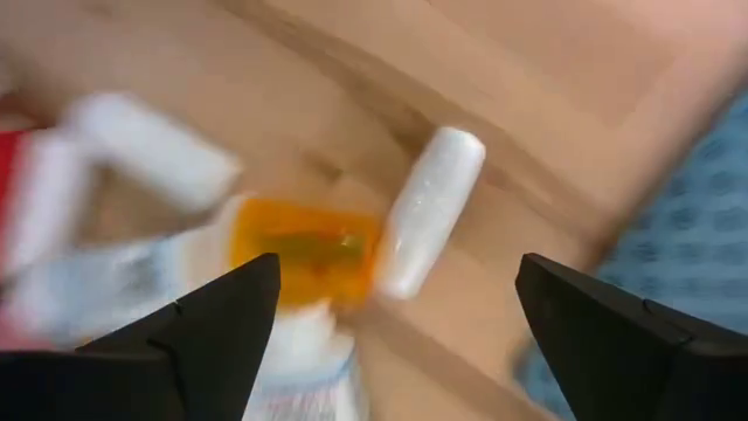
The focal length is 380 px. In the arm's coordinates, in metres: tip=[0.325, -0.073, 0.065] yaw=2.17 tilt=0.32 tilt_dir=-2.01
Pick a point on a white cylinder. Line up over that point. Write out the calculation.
White cylinder: at (429, 204)
Where the gripper would land: (421, 232)
Offset right in the picture ≈ 0.005 m
Offset up in the picture ≈ 0.016 m
Picture right, in the arm's axes = (cos(yaw), sin(yaw)) = (cos(2.17), sin(2.17)) = (-0.564, 0.826)
Picture up, in the arm's axes = (-sin(yaw), cos(yaw)) = (-0.826, -0.564)
Move = offset right * picture right + offset up * picture up = 0.005 * (-0.564, 0.826) + 0.016 * (-0.826, -0.564) = (-0.016, -0.005) m
Target = tip + move = (0.325, -0.073) + (-0.016, -0.005) = (0.309, -0.078) m
Distance to move = sqrt((-0.016)^2 + (-0.005)^2) = 0.017 m
Lined up to begin with (within 0.02 m)? 0.017 < 0.02, so yes
